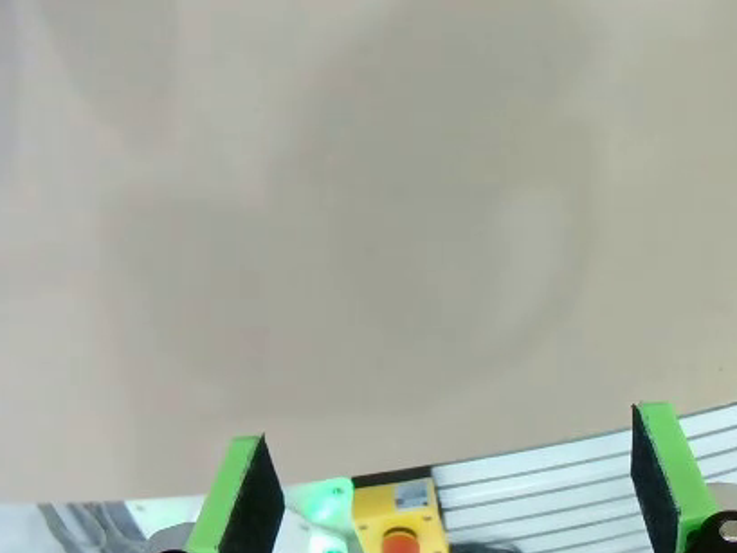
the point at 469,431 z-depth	392 millimetres.
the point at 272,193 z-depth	331 millimetres.
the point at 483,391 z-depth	378 millimetres.
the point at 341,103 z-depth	309 millimetres.
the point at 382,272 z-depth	347 millimetres.
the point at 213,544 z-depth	107 millimetres.
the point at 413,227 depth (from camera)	335 millimetres.
